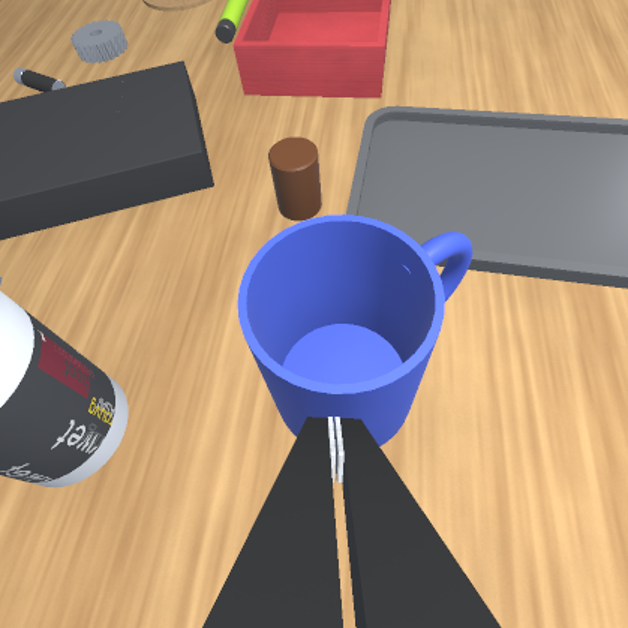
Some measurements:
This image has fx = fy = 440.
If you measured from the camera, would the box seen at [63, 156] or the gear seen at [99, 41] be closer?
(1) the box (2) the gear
1

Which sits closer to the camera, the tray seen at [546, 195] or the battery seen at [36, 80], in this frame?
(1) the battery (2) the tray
2

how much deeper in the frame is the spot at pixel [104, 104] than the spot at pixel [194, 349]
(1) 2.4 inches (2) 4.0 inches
1

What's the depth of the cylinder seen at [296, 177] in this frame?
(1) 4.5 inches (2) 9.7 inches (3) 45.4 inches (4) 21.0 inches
2

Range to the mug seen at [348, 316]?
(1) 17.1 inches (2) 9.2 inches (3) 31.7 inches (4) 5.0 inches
2

